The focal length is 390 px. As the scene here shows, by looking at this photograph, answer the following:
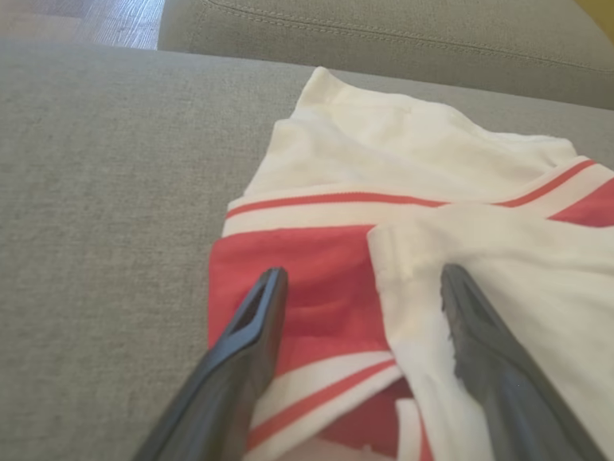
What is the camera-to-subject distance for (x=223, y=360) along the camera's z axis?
0.257ft

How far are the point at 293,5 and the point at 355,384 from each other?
367 mm

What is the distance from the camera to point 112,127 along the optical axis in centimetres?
17.2

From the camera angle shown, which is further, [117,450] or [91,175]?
[91,175]

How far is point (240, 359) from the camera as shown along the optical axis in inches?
3.09

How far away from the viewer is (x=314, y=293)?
0.11 meters

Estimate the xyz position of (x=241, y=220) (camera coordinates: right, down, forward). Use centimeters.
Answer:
(-2.1, -0.3, 13.0)

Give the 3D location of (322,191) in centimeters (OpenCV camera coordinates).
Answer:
(0.5, -1.3, 13.5)

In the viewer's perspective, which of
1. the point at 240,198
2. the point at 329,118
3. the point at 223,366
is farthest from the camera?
the point at 329,118

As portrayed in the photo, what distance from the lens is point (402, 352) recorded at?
0.10 metres

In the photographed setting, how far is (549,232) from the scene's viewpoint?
11.2cm

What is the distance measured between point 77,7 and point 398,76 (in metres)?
0.94

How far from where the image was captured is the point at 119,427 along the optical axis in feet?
0.32

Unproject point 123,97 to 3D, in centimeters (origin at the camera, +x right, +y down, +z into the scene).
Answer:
(-8.2, -6.0, 18.9)

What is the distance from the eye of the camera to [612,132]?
0.769 feet

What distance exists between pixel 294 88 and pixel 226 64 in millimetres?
42

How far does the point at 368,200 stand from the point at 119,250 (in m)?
0.08

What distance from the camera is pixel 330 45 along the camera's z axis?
14.63 inches

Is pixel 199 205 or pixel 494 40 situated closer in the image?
pixel 199 205

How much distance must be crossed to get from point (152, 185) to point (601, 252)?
15.3cm

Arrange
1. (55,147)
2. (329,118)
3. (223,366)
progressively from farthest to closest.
(329,118)
(55,147)
(223,366)

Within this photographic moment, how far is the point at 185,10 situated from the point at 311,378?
0.39 metres

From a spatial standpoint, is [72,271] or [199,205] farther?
[199,205]
